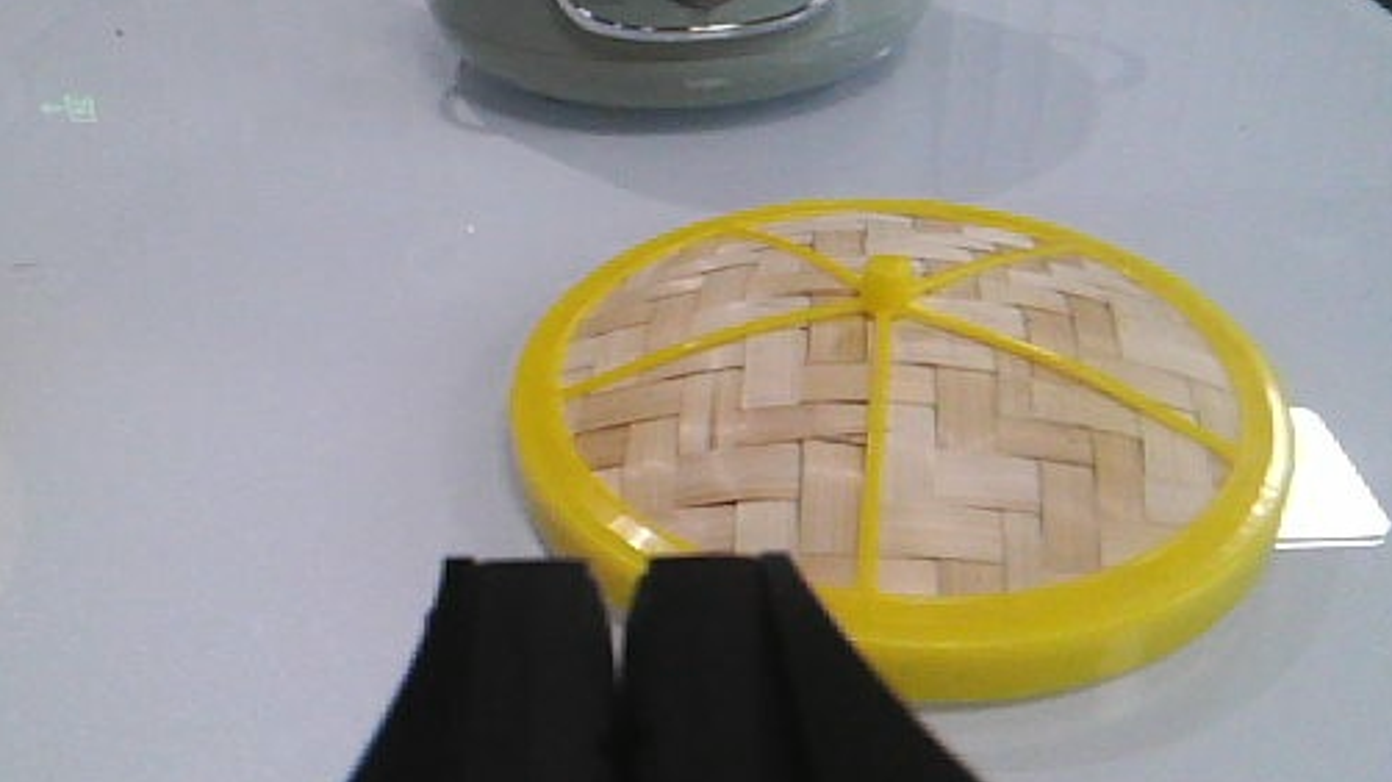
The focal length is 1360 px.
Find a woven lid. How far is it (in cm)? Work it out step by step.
Location: (1005, 433)
Endpoints: (548, 316), (1264, 554)
Span in the image = √((1264 − 548)² + (554 − 316)²) = 755 px
Physical span ≈ 20.9 cm
Distance from the camera = focal length × physical span / span in the image = 1360 × 20.9 / 755 = 37.6 cm
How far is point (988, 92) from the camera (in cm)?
62.4
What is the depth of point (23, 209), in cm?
56.6
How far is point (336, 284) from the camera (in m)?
0.499
